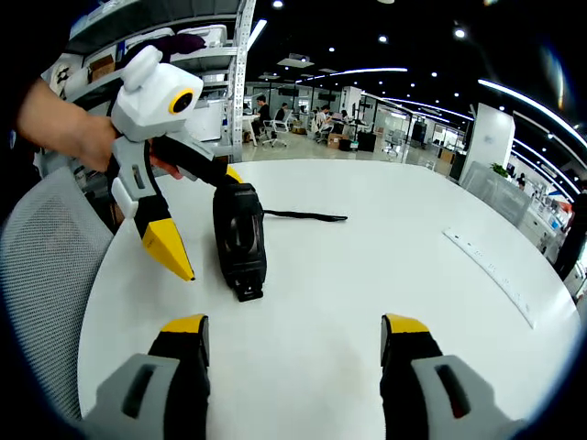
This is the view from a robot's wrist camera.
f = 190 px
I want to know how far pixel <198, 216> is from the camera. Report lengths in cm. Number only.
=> 28.2
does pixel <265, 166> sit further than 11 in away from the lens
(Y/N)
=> Y.
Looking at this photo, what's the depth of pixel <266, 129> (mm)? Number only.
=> 4124
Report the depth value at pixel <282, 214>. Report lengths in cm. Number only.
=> 29.5
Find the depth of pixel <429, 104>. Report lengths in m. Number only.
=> 4.323
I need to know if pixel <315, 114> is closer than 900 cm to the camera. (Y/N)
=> Y.
